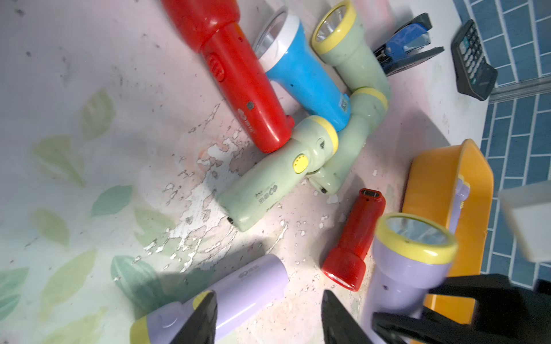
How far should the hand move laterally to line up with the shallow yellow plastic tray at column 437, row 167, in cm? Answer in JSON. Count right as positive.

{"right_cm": 26.6}

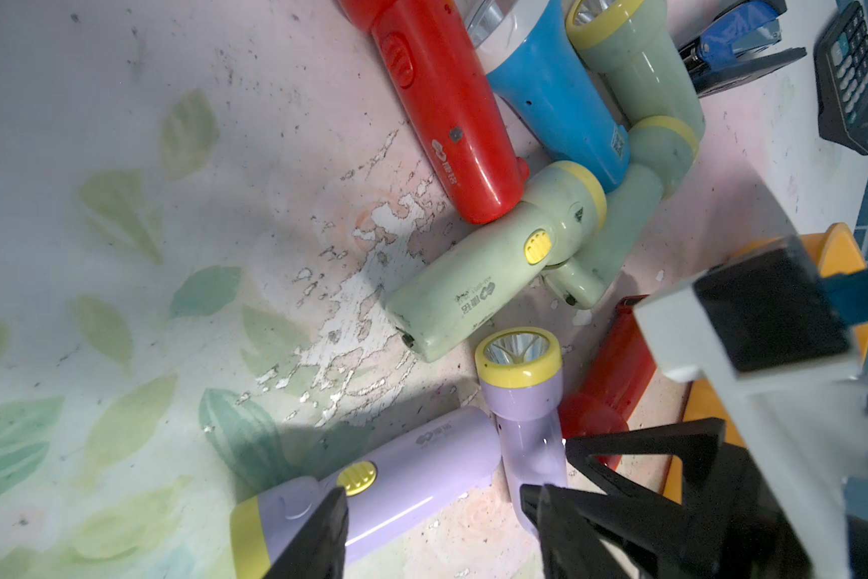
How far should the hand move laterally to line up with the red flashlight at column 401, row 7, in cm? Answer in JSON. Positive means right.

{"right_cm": -1.5}

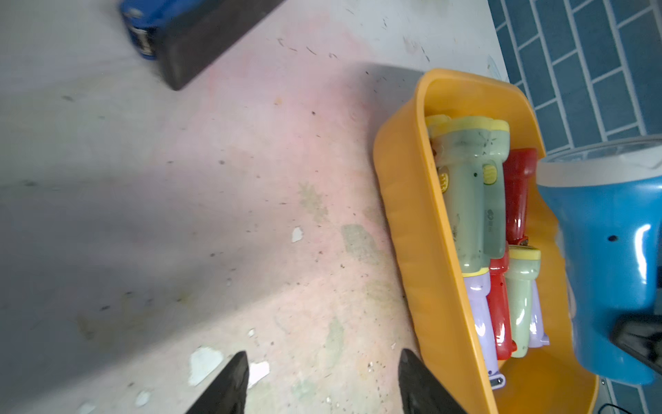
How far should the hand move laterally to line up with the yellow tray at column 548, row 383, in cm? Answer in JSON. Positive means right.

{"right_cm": 28.0}

